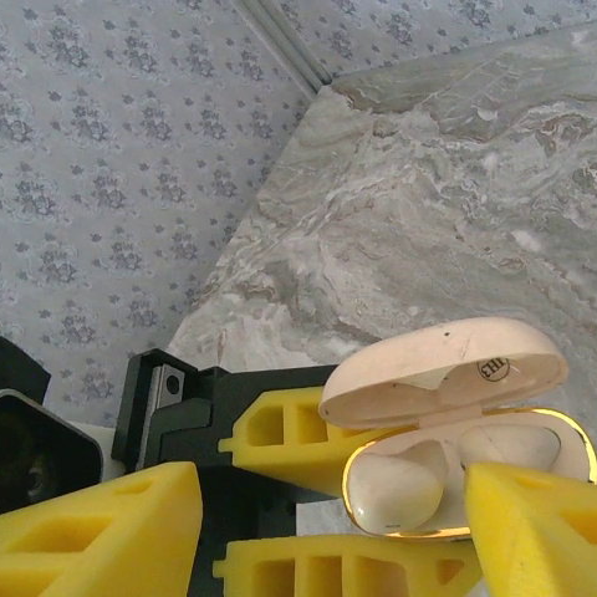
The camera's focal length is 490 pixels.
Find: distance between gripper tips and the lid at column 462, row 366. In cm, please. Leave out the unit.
3.4
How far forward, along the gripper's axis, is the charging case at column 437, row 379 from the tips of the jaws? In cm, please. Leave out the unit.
1.1
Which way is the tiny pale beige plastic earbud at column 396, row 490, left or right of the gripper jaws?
right
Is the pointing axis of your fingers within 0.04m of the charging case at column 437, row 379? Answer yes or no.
yes
